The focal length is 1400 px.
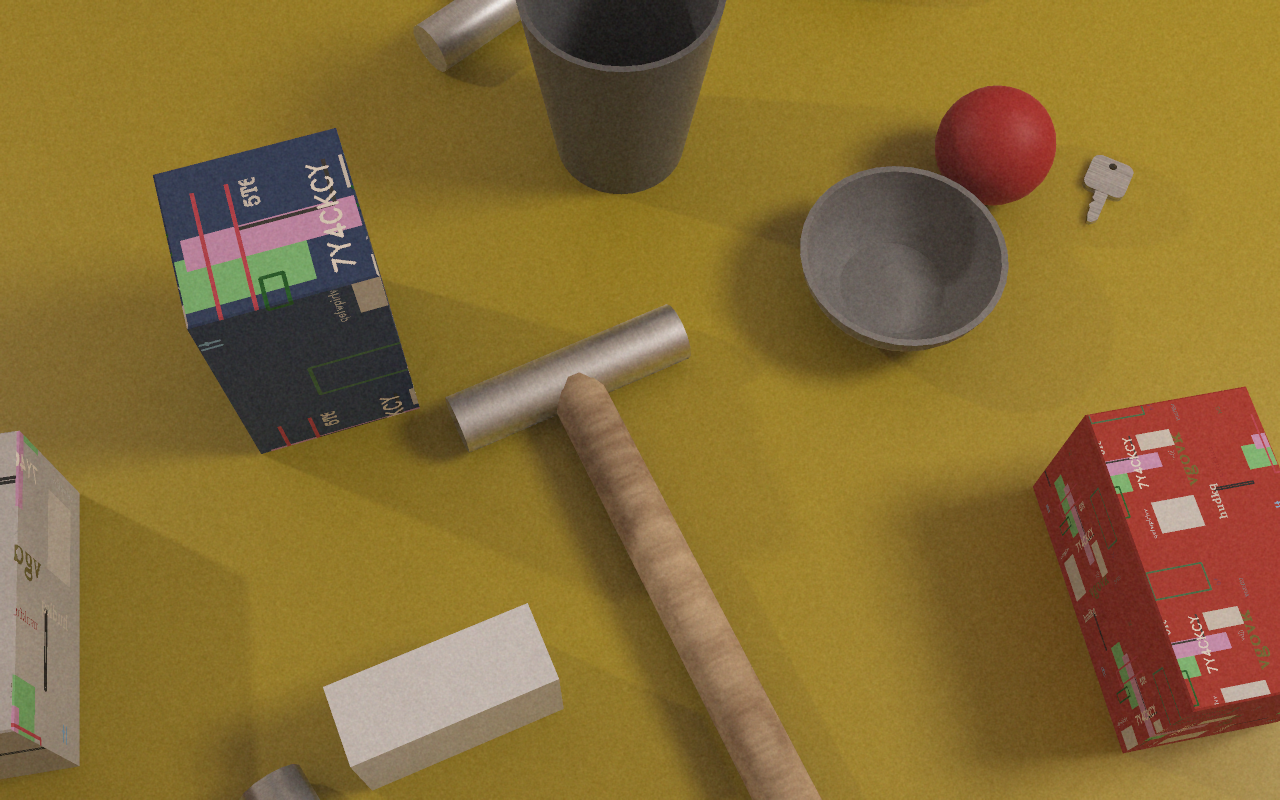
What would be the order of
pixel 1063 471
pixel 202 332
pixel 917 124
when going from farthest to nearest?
pixel 917 124 > pixel 1063 471 > pixel 202 332

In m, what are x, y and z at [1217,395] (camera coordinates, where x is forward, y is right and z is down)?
(0.562, 0.232, -0.002)

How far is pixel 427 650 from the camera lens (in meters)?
0.541

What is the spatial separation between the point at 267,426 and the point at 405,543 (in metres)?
0.079

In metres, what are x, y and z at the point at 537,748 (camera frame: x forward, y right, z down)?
(0.577, -0.042, 0.144)

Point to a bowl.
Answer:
(903, 258)

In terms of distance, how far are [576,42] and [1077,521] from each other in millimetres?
323

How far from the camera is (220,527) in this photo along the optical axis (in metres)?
0.616

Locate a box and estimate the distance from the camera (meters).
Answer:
(285, 290), 0.528 meters

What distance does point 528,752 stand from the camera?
22.69 inches

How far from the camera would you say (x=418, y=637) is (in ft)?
1.955

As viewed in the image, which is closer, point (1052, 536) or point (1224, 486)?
point (1224, 486)

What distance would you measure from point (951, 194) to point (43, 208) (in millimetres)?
439

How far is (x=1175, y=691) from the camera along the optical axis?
1.705 ft

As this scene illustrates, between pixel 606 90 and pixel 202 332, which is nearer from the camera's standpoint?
pixel 202 332

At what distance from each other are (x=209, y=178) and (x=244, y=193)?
1.6 cm

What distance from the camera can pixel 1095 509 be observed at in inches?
22.20

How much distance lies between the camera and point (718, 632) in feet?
1.882

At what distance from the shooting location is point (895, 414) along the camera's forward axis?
2.111 feet
